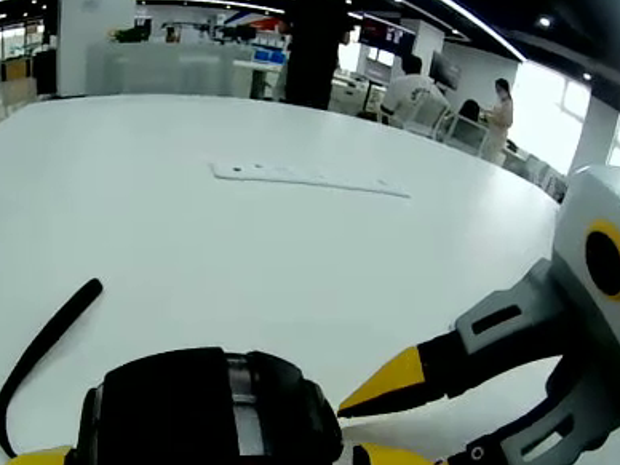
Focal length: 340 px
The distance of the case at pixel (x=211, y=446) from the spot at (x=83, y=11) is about 584.4 cm.
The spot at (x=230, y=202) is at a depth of 33.9 cm.
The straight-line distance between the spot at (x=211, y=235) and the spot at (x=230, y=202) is 6.9 cm.
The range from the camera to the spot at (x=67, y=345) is 14.7 cm.
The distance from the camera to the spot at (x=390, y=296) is 27.6 cm.
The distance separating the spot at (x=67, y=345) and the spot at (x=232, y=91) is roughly 94.1 cm.
